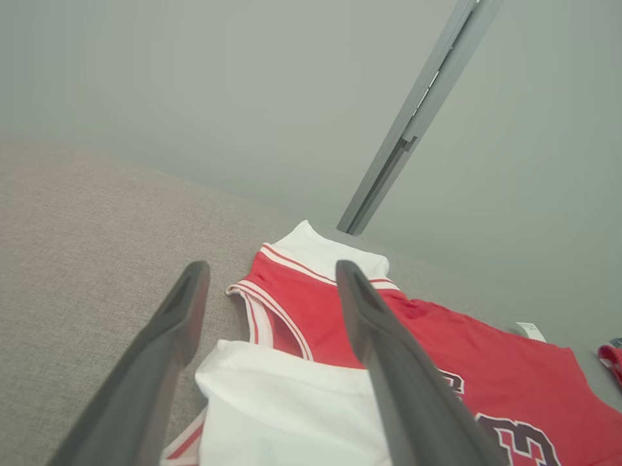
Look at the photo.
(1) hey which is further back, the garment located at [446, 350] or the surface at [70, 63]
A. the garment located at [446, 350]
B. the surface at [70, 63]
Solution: B
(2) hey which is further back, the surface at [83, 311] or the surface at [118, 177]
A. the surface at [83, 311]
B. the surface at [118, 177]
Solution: B
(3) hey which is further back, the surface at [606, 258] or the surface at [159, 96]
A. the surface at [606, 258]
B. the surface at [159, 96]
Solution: A
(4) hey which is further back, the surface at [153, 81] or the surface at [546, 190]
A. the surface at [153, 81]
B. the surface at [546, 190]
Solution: B
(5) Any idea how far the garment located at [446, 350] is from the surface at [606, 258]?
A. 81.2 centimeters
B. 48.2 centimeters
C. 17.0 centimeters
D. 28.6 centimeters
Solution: A
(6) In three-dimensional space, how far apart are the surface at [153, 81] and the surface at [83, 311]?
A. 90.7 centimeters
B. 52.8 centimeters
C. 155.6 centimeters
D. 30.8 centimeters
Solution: B
